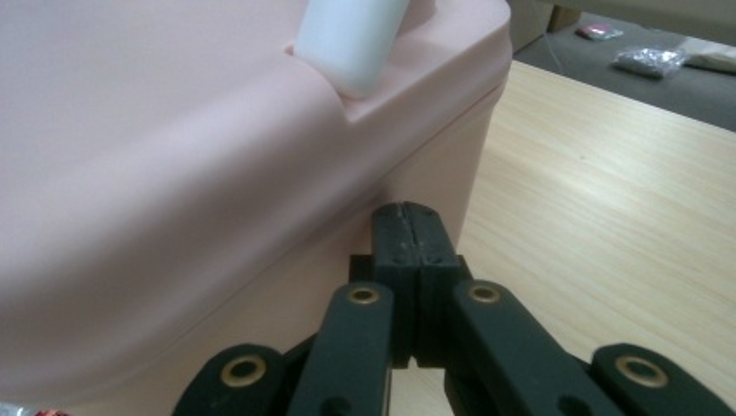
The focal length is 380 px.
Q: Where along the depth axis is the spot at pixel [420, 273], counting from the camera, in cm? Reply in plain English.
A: The distance between the lens and the spot at pixel [420, 273] is 8 cm.
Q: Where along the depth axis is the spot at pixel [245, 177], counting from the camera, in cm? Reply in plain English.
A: The distance between the lens and the spot at pixel [245, 177] is 7 cm.
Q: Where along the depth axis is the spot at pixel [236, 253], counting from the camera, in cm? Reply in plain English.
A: The distance between the lens and the spot at pixel [236, 253] is 7 cm.
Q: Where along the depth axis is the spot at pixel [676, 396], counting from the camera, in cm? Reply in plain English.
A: The distance between the lens and the spot at pixel [676, 396] is 5 cm.
